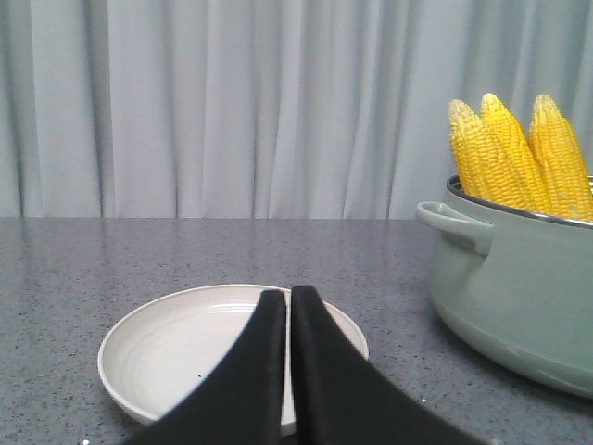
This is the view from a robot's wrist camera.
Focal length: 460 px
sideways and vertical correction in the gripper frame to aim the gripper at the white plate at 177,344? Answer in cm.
The gripper should go 8.8 centimetres left and 17.4 centimetres down.

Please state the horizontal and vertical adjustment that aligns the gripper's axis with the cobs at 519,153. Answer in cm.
The in-plane displacement from the gripper axis to the cobs at 519,153 amounts to 22.9 centimetres right and 5.0 centimetres down.

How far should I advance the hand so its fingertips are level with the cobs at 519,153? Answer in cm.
Roughly 33.1 centimetres.

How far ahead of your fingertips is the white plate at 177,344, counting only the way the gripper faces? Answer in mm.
206 millimetres or so.

